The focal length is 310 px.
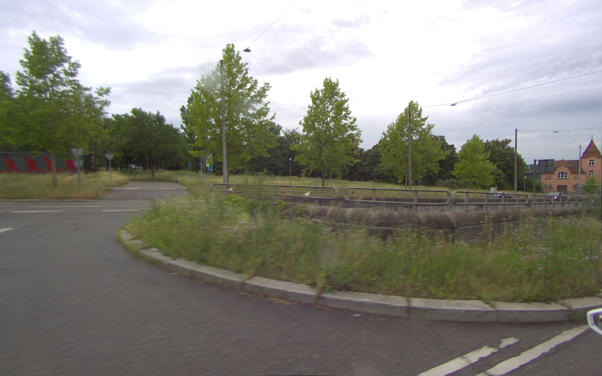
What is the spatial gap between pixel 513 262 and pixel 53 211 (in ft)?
49.4

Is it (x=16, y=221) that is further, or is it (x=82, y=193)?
(x=82, y=193)

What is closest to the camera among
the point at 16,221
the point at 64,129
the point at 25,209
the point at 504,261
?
the point at 504,261

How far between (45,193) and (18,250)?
65.5 ft

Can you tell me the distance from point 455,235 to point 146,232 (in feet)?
20.6

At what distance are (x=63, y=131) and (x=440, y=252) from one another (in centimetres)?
2785

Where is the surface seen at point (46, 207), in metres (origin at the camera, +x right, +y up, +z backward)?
(-11.12, -0.74, -13.35)

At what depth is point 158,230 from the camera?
6.55m

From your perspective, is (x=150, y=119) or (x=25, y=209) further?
(x=150, y=119)

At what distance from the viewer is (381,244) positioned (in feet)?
17.2

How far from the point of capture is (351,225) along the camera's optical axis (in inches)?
220

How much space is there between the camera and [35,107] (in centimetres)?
2304

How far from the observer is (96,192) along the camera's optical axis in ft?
78.1

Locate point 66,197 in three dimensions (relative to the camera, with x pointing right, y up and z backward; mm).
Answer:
(-16432, -494, -21462)

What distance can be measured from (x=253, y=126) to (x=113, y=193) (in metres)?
13.0

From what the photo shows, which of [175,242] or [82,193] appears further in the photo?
[82,193]

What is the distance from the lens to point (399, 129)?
43.8 m

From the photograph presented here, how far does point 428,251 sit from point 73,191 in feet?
83.7

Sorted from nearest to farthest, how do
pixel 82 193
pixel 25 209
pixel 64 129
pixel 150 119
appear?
1. pixel 25 209
2. pixel 82 193
3. pixel 64 129
4. pixel 150 119

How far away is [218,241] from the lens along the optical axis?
5406 millimetres

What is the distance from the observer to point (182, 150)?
59568 millimetres

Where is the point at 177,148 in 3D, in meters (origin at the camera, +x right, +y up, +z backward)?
(-22.70, 7.20, -55.59)

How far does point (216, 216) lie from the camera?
6301 mm
